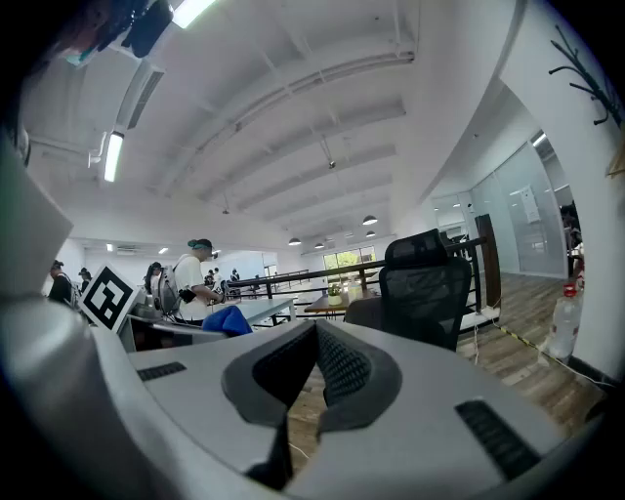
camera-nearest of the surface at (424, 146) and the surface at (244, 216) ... surface at (424, 146)
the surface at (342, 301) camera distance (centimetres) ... 124
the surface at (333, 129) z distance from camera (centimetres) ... 239
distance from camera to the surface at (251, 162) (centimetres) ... 293
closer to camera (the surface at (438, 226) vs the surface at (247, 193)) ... surface at (438, 226)
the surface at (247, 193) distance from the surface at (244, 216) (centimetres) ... 127
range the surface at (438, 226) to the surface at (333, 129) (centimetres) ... 345
